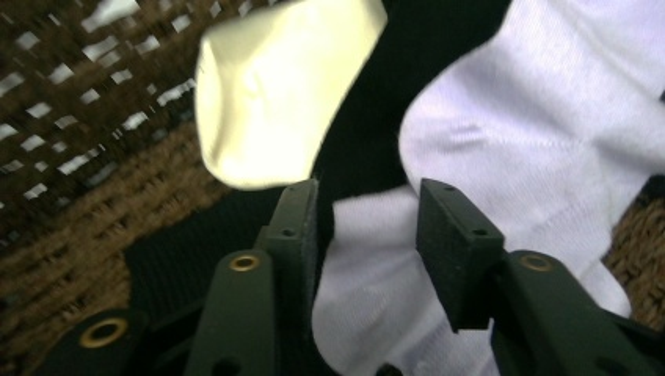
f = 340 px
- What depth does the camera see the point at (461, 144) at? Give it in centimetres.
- 9.1 cm
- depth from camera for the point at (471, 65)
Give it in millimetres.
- 104 mm
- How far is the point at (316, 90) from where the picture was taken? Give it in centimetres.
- 14.1 cm
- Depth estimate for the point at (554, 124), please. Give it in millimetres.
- 100 mm
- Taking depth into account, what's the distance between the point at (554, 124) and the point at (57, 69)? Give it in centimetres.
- 15.7 cm
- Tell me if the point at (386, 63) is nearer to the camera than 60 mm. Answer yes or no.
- No
